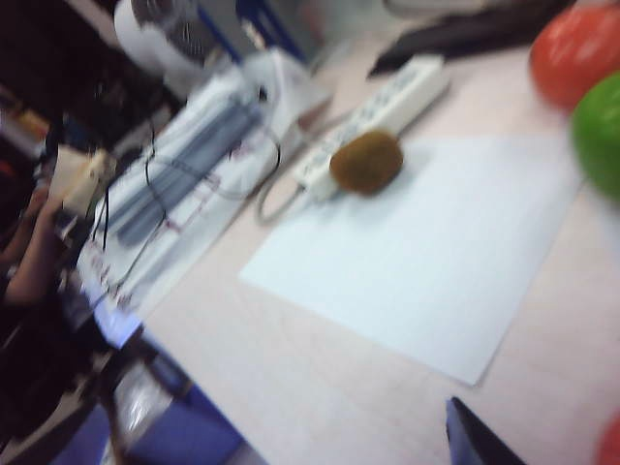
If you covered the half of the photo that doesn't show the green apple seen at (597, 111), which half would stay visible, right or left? right
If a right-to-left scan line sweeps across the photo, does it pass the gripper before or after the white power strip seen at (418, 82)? after
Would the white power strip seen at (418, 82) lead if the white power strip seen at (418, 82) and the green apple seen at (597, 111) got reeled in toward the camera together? no
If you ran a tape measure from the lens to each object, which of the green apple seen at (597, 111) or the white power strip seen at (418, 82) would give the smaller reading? the green apple
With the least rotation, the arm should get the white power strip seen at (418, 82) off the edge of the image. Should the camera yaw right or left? left
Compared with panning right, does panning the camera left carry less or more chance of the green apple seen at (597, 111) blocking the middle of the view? less
